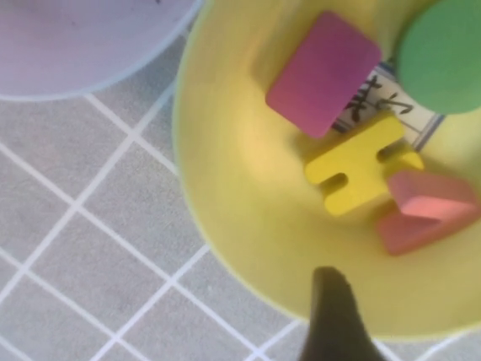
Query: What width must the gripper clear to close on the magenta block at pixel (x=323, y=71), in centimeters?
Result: The magenta block at pixel (x=323, y=71) is approximately 2.3 cm in width.
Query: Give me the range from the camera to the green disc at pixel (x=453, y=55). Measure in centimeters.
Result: From where the picture was taken, the green disc at pixel (x=453, y=55) is about 15.2 cm away.
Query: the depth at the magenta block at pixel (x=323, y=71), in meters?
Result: Looking through the camera, the magenta block at pixel (x=323, y=71) is about 0.157 m away.
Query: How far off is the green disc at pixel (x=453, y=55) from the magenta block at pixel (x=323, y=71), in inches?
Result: Straight-line distance, the magenta block at pixel (x=323, y=71) to the green disc at pixel (x=453, y=55): 1.5 in.
